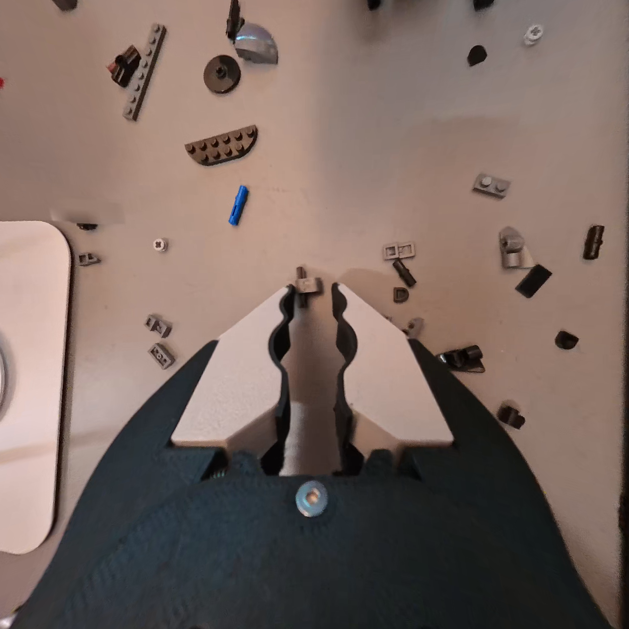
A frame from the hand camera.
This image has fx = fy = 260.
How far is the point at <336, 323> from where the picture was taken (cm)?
15 centimeters

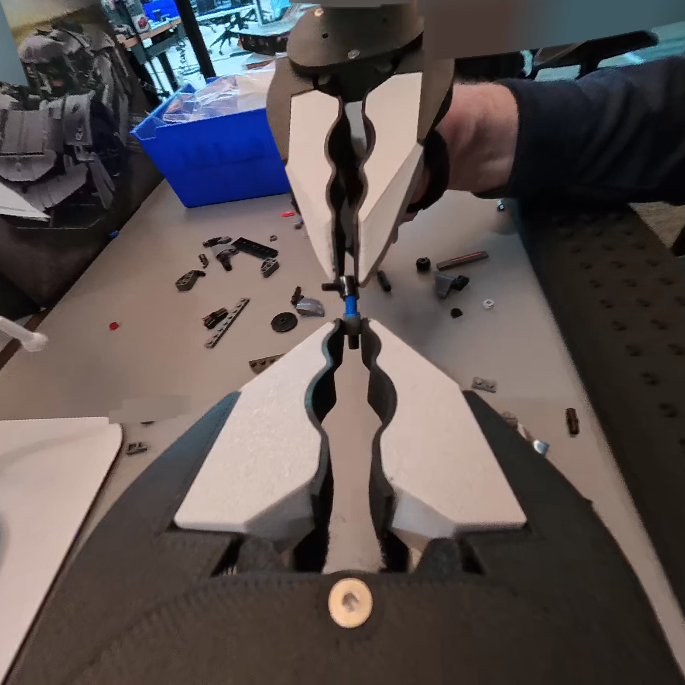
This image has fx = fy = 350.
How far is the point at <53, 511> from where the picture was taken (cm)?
23 centimeters

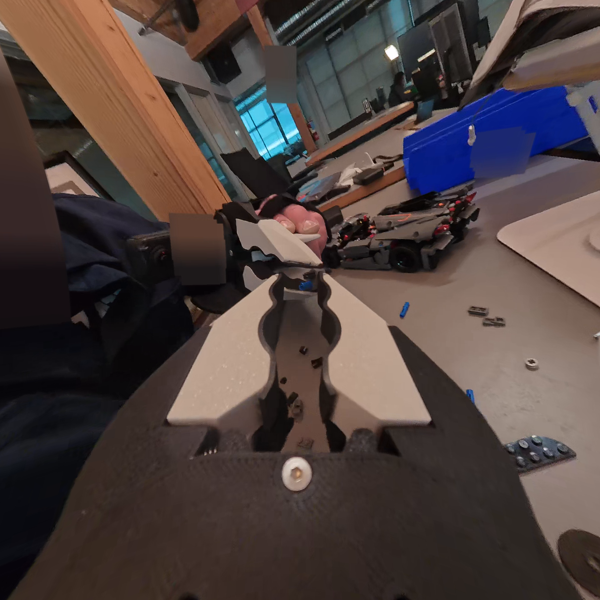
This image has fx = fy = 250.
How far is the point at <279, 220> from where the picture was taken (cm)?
22 centimeters

